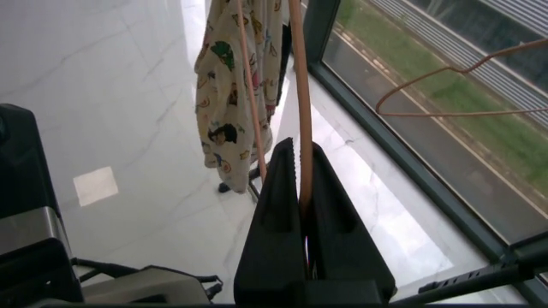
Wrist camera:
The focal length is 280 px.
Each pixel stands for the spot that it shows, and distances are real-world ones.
Going straight from the point at <99, 40> to the point at <82, 213> covers 1.20 m.
Going straight from the point at <313, 90> to the point at <510, 157> covers 1.04 m.
Going straight from the point at <489, 211> to the point at <20, 29> covers 2.79 m.
